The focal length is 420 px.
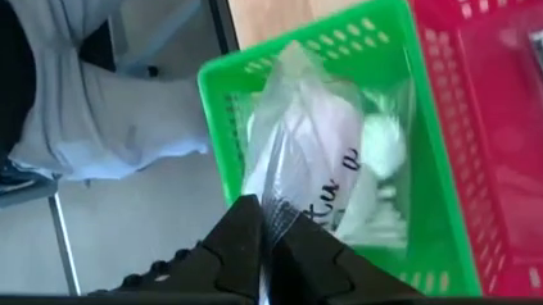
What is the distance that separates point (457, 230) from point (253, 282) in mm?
136

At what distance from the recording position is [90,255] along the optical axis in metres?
1.61

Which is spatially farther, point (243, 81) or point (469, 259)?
point (243, 81)

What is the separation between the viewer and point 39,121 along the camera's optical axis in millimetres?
680

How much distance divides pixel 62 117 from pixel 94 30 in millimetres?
207

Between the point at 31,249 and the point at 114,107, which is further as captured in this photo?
the point at 31,249

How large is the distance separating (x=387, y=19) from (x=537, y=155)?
0.320ft

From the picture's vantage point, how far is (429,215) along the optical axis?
0.24 m

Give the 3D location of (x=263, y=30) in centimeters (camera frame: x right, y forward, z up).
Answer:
(-0.6, 26.8, 7.9)

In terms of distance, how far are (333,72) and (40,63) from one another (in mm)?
621

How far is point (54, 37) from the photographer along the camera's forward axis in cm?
69.6

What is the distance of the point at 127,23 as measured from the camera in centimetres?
130.7

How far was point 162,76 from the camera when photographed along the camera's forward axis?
1295 mm

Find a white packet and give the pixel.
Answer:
[313,150]

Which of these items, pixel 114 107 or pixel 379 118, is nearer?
pixel 379 118

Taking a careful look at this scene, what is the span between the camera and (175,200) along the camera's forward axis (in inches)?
53.65

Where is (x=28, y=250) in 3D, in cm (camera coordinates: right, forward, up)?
(-107.3, 173.5, -43.7)

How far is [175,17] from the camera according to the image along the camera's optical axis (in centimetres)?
119.5
